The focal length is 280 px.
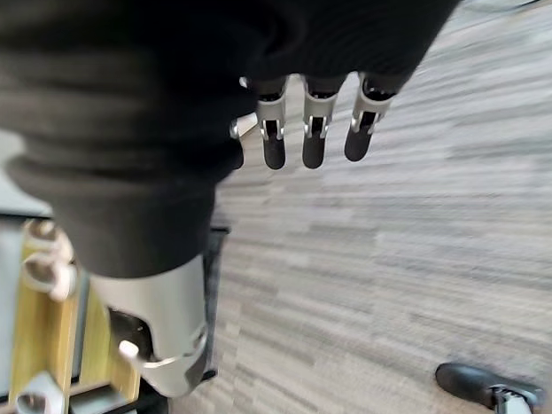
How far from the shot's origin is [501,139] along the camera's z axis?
0.569m

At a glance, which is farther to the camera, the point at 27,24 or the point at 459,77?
the point at 459,77

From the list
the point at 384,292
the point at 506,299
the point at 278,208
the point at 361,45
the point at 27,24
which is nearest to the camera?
the point at 27,24

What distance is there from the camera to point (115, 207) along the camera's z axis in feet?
0.169

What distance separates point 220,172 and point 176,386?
74 millimetres

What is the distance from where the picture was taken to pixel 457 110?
62.1cm

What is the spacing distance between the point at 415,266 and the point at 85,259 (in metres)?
0.667

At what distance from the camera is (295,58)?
6.8cm

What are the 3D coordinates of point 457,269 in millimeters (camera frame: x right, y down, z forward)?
(367, 126, 573)

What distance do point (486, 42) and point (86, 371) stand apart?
1360 mm

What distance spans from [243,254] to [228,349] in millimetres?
329

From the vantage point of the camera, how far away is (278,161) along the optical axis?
0.186 meters

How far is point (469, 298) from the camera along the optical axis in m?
0.554

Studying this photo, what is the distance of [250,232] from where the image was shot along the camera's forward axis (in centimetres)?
91.4

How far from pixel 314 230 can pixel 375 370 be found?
14.27 inches

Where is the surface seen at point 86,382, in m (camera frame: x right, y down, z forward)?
(-0.584, 0.540, 0.787)

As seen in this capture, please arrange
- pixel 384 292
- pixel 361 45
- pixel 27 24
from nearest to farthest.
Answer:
1. pixel 27 24
2. pixel 361 45
3. pixel 384 292

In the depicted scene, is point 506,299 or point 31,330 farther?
point 31,330

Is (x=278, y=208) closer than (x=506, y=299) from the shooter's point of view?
No

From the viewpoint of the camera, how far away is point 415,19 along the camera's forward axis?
2.45 inches

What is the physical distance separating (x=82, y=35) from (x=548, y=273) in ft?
2.275

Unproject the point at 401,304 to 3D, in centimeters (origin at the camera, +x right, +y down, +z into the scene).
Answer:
(28.0, 21.8, 62.0)

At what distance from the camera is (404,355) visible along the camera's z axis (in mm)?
602
